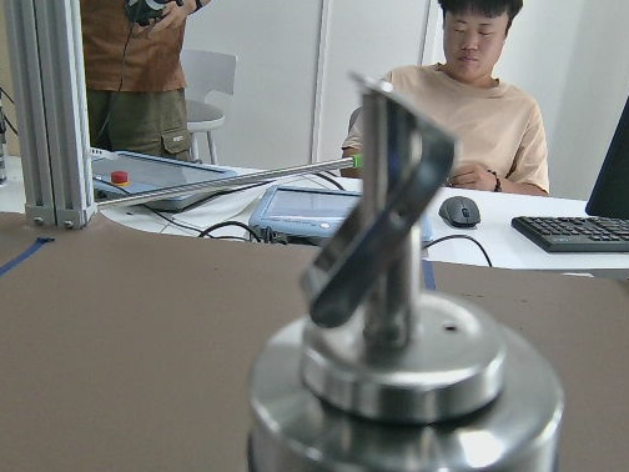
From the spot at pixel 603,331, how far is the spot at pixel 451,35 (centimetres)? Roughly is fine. They're about 125 cm apart.
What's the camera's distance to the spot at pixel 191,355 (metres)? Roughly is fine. 0.43 m, roughly.
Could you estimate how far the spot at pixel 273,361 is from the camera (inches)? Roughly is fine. Roughly 7 in from the viewpoint.
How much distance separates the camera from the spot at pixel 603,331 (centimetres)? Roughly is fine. I'd say 51 cm.
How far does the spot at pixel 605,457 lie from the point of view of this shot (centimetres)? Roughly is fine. The camera is 36 cm from the spot at pixel 605,457.
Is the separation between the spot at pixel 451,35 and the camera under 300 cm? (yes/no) Yes
